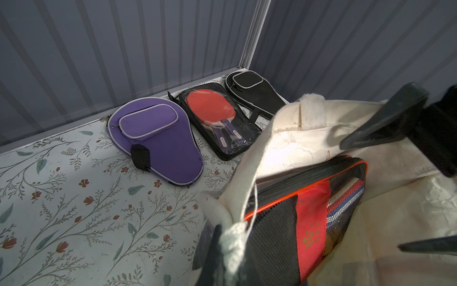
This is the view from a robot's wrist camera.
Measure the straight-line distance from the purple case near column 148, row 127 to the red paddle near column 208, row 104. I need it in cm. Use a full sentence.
The red paddle near column 208, row 104 lies at a distance from the purple case near column 148, row 127 of about 19.1 cm.

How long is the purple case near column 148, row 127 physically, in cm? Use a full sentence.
The estimated length of the purple case near column 148, row 127 is 28.0 cm.

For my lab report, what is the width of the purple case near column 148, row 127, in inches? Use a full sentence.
The purple case near column 148, row 127 measures 7.3 in across.

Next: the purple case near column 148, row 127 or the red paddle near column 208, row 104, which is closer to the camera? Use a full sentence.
The nearer to the camera, of the purple case near column 148, row 127 and the red paddle near column 208, row 104, is the purple case.

